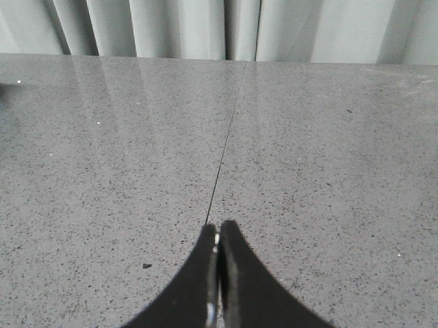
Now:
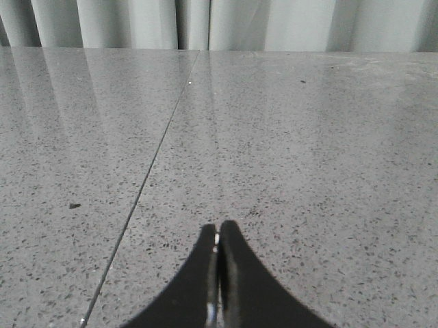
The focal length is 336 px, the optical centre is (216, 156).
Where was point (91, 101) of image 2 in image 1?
[149, 134]
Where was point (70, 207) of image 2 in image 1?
[142, 267]
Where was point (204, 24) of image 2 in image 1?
[252, 35]
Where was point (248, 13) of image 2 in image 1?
[297, 23]
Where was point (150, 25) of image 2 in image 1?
[200, 35]
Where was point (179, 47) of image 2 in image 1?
[227, 56]
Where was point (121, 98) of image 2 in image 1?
[175, 130]
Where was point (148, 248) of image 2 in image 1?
hidden
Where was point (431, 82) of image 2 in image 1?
out of view
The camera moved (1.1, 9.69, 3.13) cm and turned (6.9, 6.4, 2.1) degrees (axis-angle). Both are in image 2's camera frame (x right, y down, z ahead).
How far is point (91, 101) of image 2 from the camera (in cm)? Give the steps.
Match in image 1: (149, 134)
Lens distortion: small
Corrected for the turn = (149, 134) rotated by (-6.9, -6.4, -2.1) degrees = (109, 178)
Shift in y = 178 - 101 = 77 px
Pixels from centre = 178 - 156 = 22 px
Depth = (focal length × move down - pixels from centre × move ahead) / shift = (336 × 9.69 - 22 × 3.13) / 77 = (3255.84 - 68.86) / 77 = 3186.98 / 77 = 41.4 cm
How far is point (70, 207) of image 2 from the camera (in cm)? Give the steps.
Match in image 1: (142, 267)
Lens distortion: small
Corrected for the turn = (142, 267) rotated by (-6.9, -6.4, -2.1) degrees = (102, 322)
Shift in y = 322 - 207 = 115 px
Pixels from centre = 322 - 156 = 166 px
Depth = (focal length × move down - pixels from centre × move ahead) / shift = (336 × 9.69 - 166 × 3.13) / 115 = (3255.84 - 519.58) / 115 = 2736.26 / 115 = 23.8 cm
